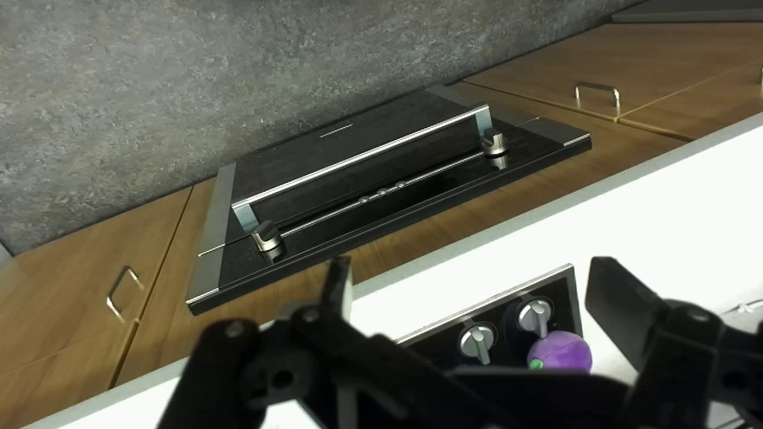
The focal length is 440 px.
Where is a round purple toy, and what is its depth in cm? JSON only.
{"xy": [560, 350], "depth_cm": 48.7}
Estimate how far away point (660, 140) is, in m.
0.564
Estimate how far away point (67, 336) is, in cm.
65.0
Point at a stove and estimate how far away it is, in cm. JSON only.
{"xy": [329, 189], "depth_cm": 74.2}
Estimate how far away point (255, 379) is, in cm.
10.8
